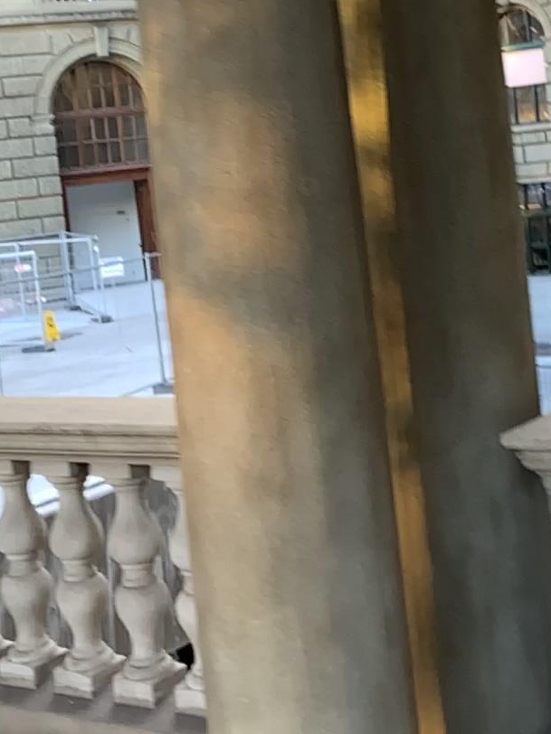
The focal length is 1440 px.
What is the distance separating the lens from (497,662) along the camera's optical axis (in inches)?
129

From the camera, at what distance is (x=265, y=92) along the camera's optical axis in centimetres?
259

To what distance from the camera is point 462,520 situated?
324 centimetres

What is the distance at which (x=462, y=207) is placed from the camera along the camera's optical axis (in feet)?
10.3

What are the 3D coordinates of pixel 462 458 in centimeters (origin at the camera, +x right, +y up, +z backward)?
(42, -20, -323)

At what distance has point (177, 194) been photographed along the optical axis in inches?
105

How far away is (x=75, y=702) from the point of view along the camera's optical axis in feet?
13.9

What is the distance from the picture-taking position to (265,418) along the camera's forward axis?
267cm

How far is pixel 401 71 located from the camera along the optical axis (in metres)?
3.15

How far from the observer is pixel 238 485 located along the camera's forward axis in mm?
2708
